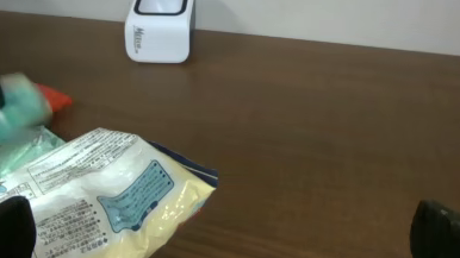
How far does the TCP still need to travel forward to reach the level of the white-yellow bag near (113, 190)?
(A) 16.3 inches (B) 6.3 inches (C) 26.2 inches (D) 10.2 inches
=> B
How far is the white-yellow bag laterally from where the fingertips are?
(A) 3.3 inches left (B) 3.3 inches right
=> A
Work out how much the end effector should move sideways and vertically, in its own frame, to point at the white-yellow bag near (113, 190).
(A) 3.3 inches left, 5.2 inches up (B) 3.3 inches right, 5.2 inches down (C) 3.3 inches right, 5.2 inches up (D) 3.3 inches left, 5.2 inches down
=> D
